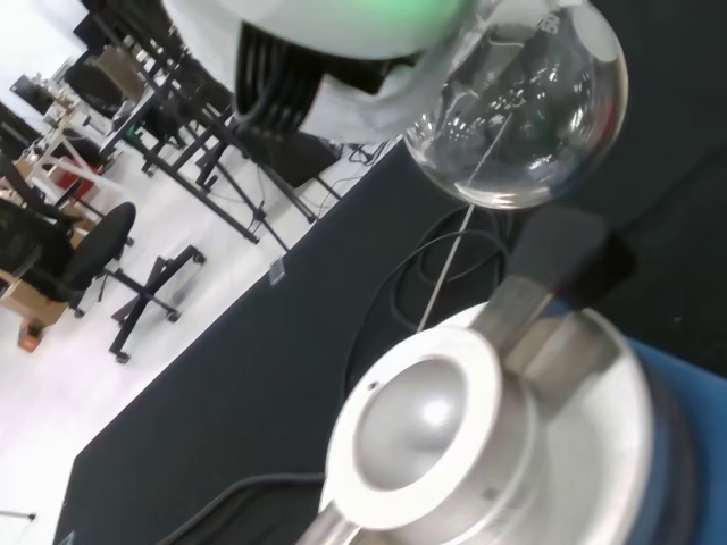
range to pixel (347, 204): 0.702 metres
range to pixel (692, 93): 0.440 metres
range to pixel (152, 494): 0.598 metres
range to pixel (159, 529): 0.553 metres
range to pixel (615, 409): 0.222 metres
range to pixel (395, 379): 0.260 metres
